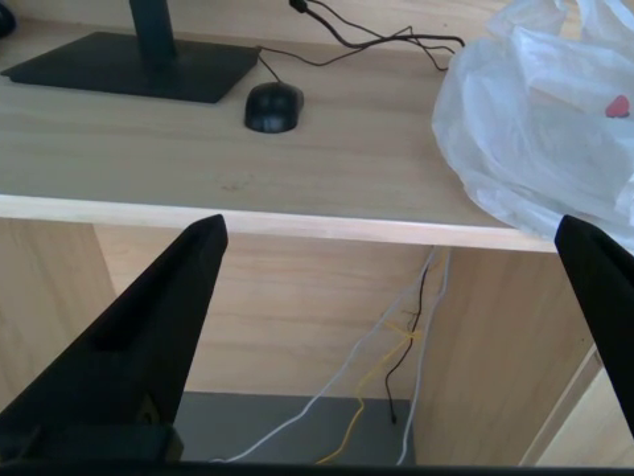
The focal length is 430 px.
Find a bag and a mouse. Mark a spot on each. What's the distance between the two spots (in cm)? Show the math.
Bag: at (591, 131), depth ~ 25.0 cm
Mouse: at (276, 98), depth ~ 39.8 cm
Difference across the image ~ 22.4 cm
Depth difference = 39.8 - 25.0 = 14.8 cm
Distance = sqrt(difference across the image**2 + depth difference**2) = sqrt(22.4**2 + 14.8**2) = 26.8 cm
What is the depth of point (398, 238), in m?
0.283
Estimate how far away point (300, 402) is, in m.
1.146
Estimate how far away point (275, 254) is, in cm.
90.0
